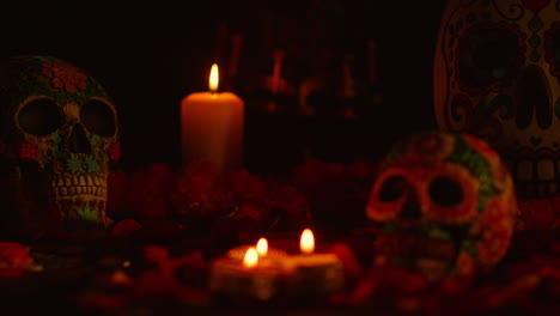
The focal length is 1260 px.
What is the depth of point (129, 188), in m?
0.983
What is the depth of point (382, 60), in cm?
121.7
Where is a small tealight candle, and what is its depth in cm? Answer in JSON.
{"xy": [245, 278], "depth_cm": 71.8}
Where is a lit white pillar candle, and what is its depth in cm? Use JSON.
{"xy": [213, 126], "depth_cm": 97.9}
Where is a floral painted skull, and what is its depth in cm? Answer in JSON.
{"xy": [443, 205], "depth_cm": 77.4}
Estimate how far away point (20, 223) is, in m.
0.881
